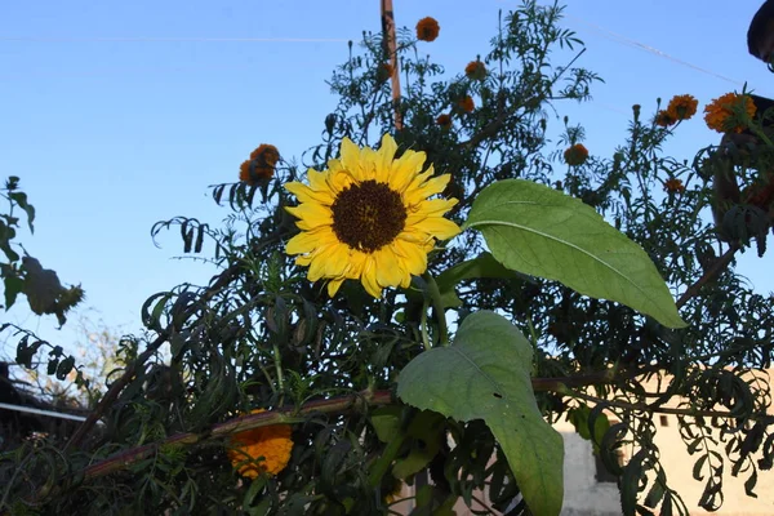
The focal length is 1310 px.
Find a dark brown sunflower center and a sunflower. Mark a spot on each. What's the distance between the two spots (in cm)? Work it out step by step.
Dark brown sunflower center: at (368, 216), depth ≈ 89.3 cm
Sunflower: at (369, 217), depth ≈ 89.3 cm
Gap in the image plane ≈ 0.1 cm
Depth gap = 89.3 - 89.3 = 0.0 cm
Total distance = sqrt(gap in the image plane^2 + depth gap^2) = sqrt(0.1^2 + 0.0^2) = 0.1 cm
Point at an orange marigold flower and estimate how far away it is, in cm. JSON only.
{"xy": [261, 449], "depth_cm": 108.1}
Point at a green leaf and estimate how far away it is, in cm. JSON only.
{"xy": [570, 247], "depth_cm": 81.7}
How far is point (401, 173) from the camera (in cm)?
89.8
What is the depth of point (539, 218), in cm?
82.8
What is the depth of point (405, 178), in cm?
89.6
